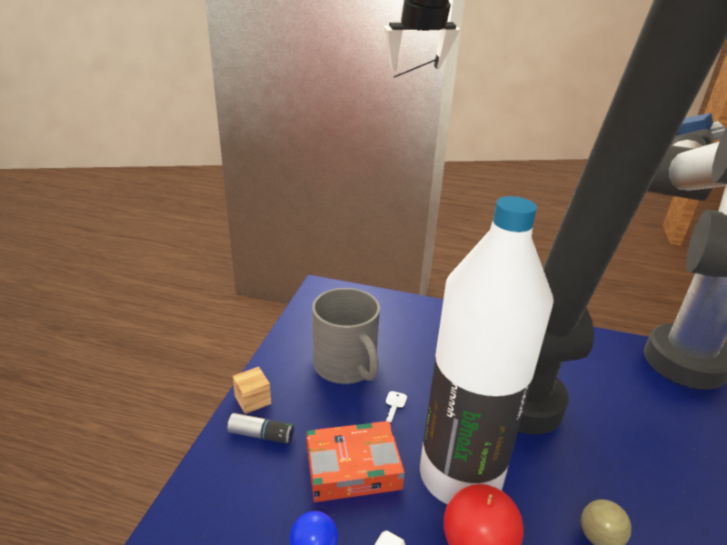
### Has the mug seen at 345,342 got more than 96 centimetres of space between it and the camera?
No

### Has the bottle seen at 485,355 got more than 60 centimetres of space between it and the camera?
No

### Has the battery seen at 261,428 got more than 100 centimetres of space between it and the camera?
No

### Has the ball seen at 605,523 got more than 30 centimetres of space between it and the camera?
Yes

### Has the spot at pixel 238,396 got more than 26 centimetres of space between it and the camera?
Yes

